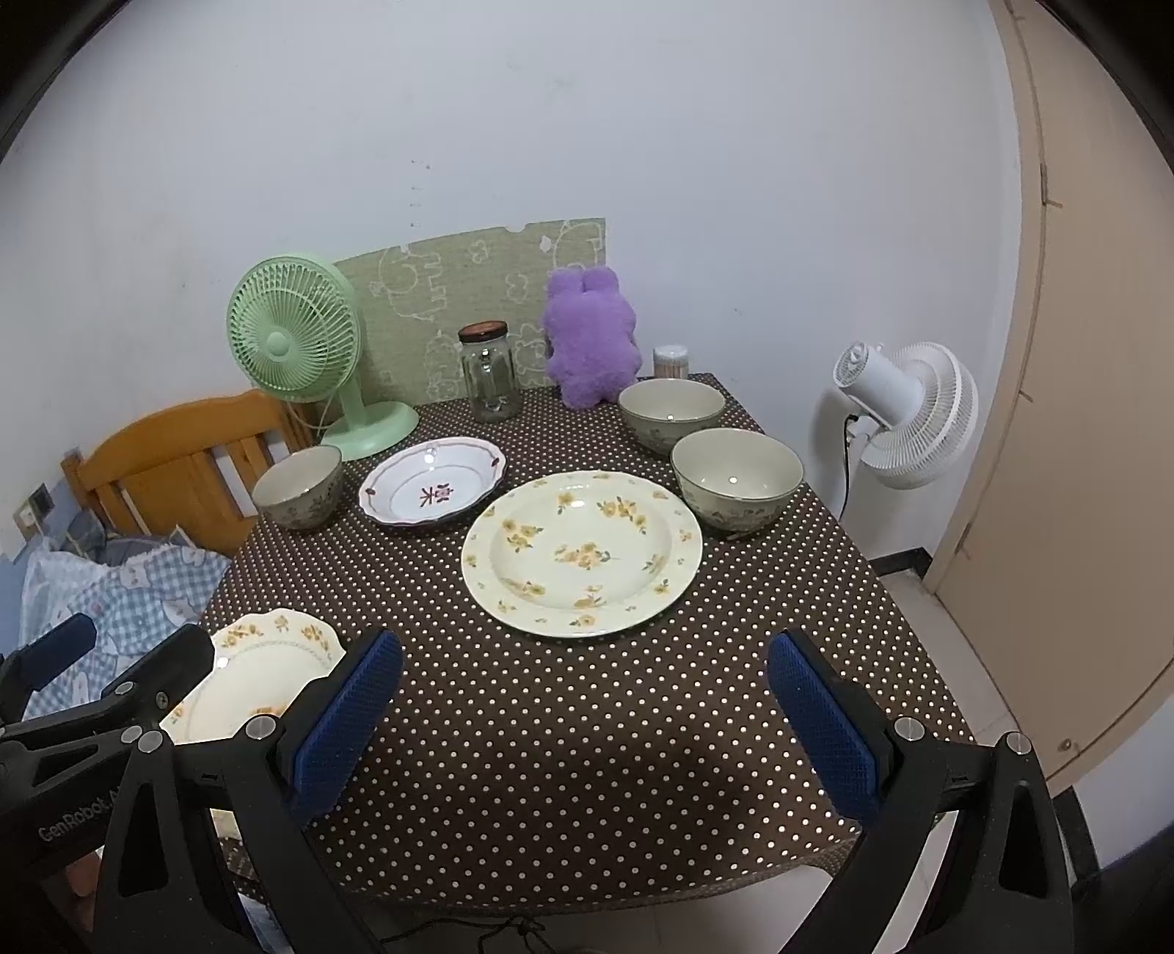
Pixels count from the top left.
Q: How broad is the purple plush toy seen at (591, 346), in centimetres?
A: roughly 13 centimetres
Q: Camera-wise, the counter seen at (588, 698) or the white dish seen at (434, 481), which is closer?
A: The counter sits closer.
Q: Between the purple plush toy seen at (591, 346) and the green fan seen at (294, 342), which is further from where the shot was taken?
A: The purple plush toy, I'd say.
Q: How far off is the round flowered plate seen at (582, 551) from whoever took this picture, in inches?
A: The camera is 15 inches from the round flowered plate seen at (582, 551).
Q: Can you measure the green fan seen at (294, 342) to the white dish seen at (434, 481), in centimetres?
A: approx 25 centimetres
